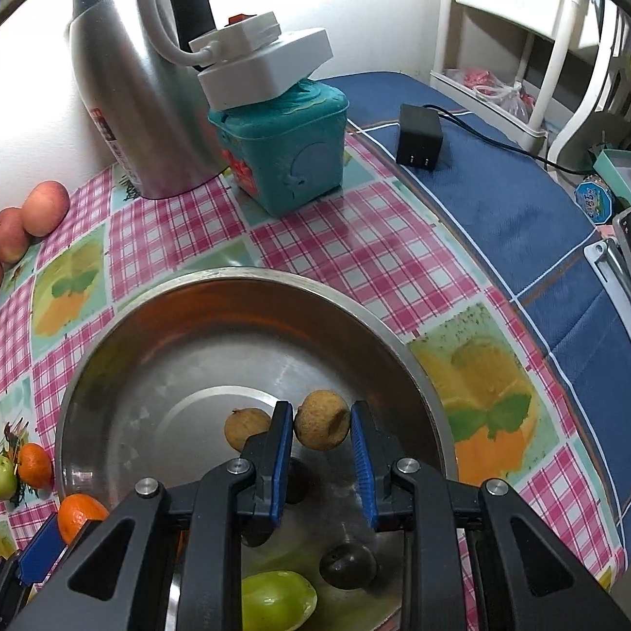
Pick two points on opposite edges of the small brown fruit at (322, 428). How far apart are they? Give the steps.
True size: about 2.6 cm
Edge pixels: (322, 390), (322, 450)
Apparent size = 450 - 390 = 60 px
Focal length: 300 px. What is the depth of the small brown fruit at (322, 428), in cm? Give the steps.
Depth = focal length * true size / apparent size = 300 * 2.6 / 60 = 13.0 cm
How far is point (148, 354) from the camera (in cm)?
17.1
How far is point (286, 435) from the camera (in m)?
0.10
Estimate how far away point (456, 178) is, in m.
0.23
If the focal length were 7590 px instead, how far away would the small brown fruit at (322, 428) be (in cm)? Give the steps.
Depth = focal length * true size / apparent size = 7590 * 2.6 / 60 = 328.9 cm
